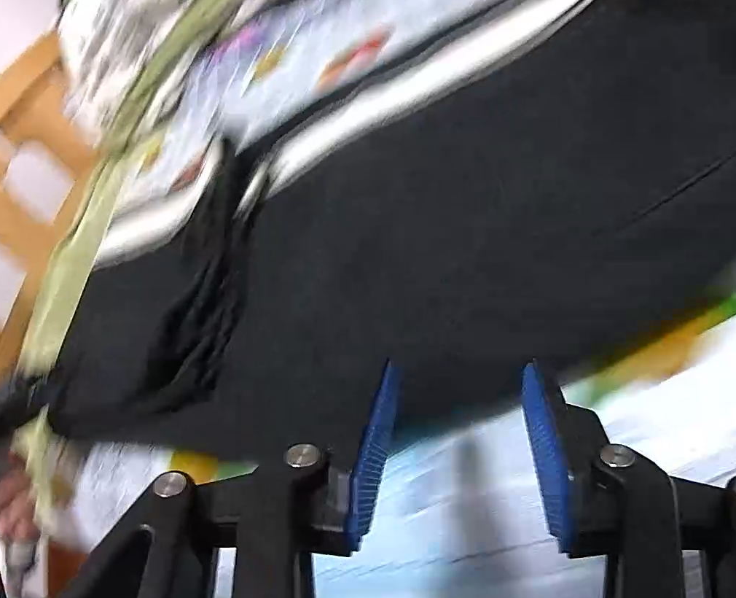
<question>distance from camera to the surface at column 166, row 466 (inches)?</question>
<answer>In camera coordinates, the surface at column 166, row 466 has a depth of 10.0 in.</answer>
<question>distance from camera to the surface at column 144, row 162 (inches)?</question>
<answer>In camera coordinates, the surface at column 144, row 162 has a depth of 25.2 in.</answer>
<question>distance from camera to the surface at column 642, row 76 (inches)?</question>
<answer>In camera coordinates, the surface at column 642, row 76 has a depth of 6.8 in.</answer>
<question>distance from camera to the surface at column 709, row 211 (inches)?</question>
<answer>In camera coordinates, the surface at column 709, row 211 has a depth of 5.2 in.</answer>
